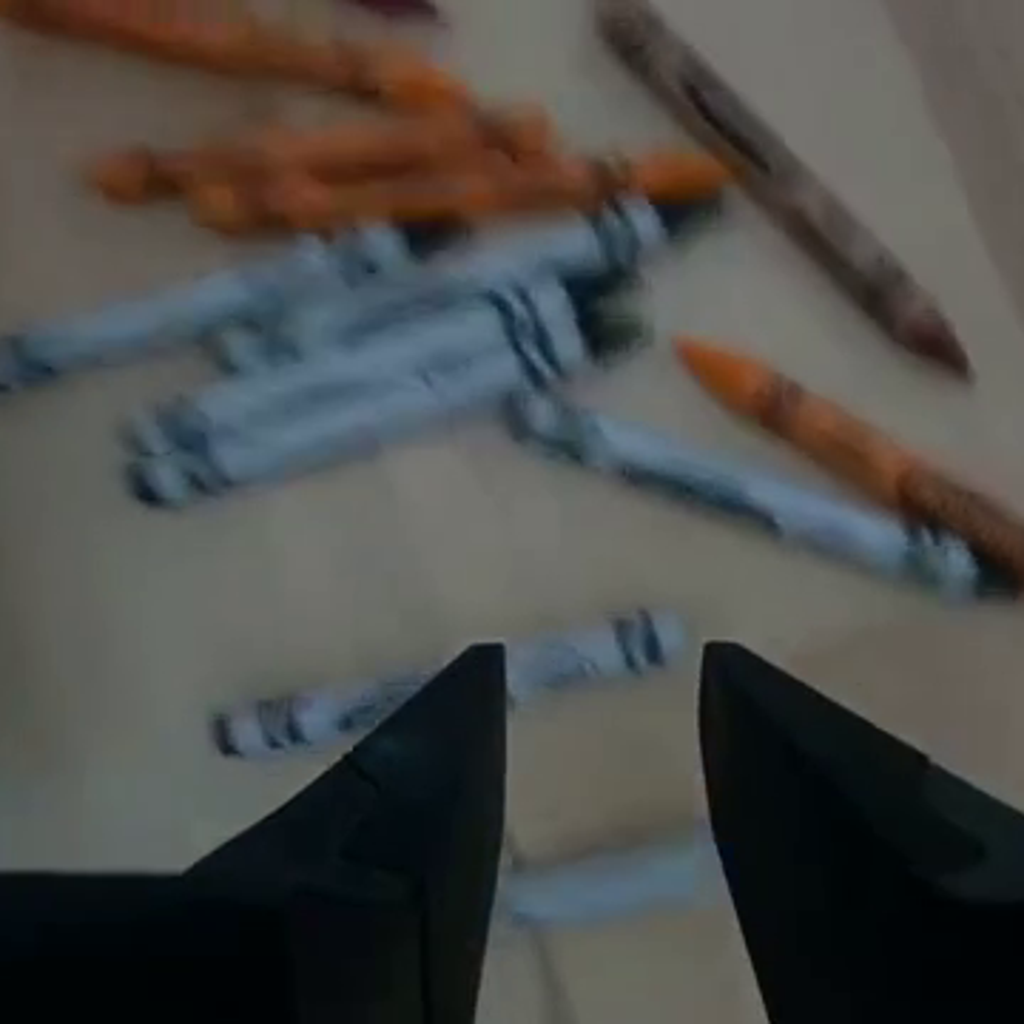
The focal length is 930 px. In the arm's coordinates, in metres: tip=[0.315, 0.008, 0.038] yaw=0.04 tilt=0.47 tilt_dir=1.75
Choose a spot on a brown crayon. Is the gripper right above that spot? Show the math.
Brown crayon: pixel (800, 200)
Spot straight below the gripper: (605, 653)
Gap right in the image ≈ 0.034 m
Gap up in the image ≈ 0.077 m
Image right, in the arm's axes = (cos(yaw), sin(yaw)) = (cos(0.04), sin(0.04)) = (0.999, 0.040)
Image up, in the arm's axes = (-sin(yaw), cos(yaw)) = (-0.040, 0.999)
Move = gap right * image right + gap up * image up = 0.034 * (0.999, 0.040) + 0.077 * (-0.040, 0.999) = (0.031, 0.078) m
Goal = tip + move = (0.315, 0.008) + (0.031, 0.078) = (0.346, 0.086) m
Distance to move = sqrt(0.031^2 + 0.078^2) = 0.084 m
Lined up (within 0.02 m)? 0.084 >= 0.02, so no
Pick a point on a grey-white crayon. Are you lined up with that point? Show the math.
Grey-white crayon: pixel (123, 331)
Spot straight below the gripper: (605, 653)
Gap right in the image ≈ -0.083 m
Gap up in the image ≈ 0.055 m
Image right, in the arm's axes = (cos(yaw), sin(yaw)) = (cos(0.04), sin(0.04)) = (0.999, 0.040)
Image up, in the arm's axes = (-sin(yaw), cos(yaw)) = (-0.040, 0.999)
Move = gap right * image right + gap up * image up = -0.083 * (0.999, 0.040) + 0.055 * (-0.040, 0.999) = (-0.085, 0.052) m
Goal = tip + move = (0.315, 0.008) + (-0.085, 0.052) = (0.230, 0.060) m
Distance to move = sqrt((-0.085)^2 + 0.052^2) = 0.100 m
Lined up (within 0.02 m)? 0.100 >= 0.02, so no
